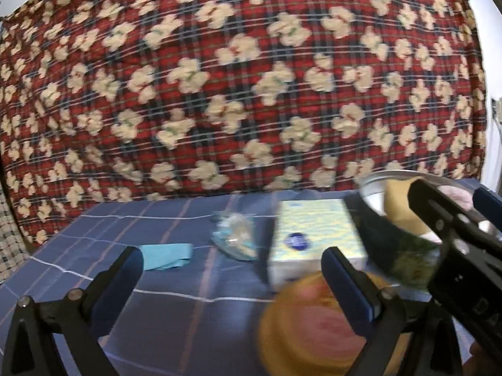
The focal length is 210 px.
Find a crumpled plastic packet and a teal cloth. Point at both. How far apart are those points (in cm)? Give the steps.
Crumpled plastic packet: pixel (236, 235), depth ≈ 27.3 cm
Teal cloth: pixel (166, 256), depth ≈ 26.7 cm
Difference in the image plane ≈ 9.8 cm
Depth difference = 27.3 − 26.7 = 0.6 cm
Total distance = √(difference in the image plane² + depth difference²) = √(9.8² + 0.6²) = 9.8 cm
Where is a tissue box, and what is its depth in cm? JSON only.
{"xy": [315, 239], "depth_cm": 20.1}
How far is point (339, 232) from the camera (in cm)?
20.6
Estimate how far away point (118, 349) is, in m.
0.140
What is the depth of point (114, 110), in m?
0.389
